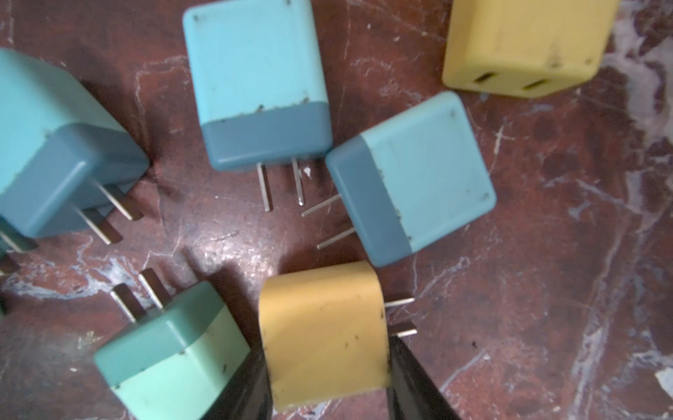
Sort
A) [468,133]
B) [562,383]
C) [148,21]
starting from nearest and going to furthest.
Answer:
[468,133] → [148,21] → [562,383]

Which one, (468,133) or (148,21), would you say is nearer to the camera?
(468,133)

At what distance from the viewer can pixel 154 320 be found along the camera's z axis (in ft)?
0.28

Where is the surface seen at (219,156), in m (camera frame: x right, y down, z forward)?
(-0.034, -0.016, 0.074)

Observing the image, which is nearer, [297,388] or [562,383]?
[297,388]

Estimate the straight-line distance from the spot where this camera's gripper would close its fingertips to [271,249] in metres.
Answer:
0.04

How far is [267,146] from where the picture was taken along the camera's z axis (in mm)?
73

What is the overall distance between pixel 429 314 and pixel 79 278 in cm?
16.4

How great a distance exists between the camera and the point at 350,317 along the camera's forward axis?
0.08 meters

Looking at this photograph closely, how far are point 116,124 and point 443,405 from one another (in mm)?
141

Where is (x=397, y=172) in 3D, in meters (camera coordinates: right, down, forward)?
(0.022, -0.011, 0.074)

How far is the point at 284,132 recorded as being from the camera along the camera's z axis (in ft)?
0.24

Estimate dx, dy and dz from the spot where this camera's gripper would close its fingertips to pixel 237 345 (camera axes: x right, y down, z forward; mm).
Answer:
(-40, 3, 7)

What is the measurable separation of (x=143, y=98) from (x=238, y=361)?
110 mm

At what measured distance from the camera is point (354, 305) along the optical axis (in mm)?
81

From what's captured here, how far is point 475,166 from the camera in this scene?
0.07m

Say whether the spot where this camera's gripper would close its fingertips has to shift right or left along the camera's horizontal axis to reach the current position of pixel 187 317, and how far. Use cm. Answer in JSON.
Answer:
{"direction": "left", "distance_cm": 5.2}

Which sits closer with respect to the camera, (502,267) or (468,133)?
(468,133)

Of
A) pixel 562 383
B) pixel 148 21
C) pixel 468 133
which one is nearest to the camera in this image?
pixel 468 133

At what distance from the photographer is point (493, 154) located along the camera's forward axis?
0.323ft

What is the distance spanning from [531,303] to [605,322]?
3.6 centimetres

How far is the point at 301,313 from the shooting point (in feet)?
0.26

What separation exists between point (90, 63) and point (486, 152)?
0.546ft

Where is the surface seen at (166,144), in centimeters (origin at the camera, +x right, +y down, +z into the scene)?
(-6.9, -2.7, 10.0)

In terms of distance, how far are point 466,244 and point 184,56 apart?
0.456ft

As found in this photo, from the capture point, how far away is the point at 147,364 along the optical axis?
85 millimetres

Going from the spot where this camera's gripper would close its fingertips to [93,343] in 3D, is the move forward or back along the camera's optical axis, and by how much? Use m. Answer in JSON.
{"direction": "forward", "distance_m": 0.019}
